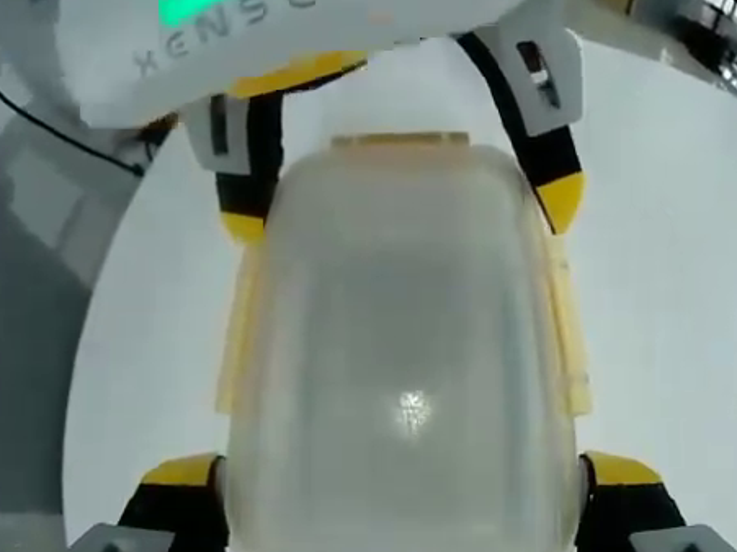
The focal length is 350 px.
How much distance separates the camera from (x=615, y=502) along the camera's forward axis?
5.7cm

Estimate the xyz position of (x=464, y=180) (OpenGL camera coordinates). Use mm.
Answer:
(44, 45, -153)

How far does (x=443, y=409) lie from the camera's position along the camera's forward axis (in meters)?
0.116

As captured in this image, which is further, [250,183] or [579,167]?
[250,183]

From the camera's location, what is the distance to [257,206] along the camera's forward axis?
0.464 feet

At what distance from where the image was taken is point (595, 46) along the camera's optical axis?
358 millimetres

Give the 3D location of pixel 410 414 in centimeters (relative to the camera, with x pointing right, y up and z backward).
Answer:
(1.5, -4.9, -11.6)

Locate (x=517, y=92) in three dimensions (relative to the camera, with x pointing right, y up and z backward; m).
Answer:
(0.043, 0.056, -0.086)

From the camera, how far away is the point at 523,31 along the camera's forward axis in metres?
0.070

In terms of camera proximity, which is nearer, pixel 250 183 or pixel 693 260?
pixel 250 183

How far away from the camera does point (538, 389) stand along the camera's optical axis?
0.368 ft

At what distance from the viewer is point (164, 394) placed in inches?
7.27

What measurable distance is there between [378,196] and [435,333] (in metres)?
0.067

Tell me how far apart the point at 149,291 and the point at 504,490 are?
0.839 ft

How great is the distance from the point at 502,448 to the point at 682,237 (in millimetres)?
236

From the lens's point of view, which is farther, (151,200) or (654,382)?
(151,200)

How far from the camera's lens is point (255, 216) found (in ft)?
0.472

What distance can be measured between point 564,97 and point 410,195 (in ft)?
0.274

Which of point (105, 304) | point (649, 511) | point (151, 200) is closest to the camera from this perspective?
point (649, 511)

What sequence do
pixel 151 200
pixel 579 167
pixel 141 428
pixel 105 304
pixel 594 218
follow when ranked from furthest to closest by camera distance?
pixel 151 200
pixel 105 304
pixel 594 218
pixel 141 428
pixel 579 167

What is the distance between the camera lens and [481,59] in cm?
8.3

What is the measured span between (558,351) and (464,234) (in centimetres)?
6.3

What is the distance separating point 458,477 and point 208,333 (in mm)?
168
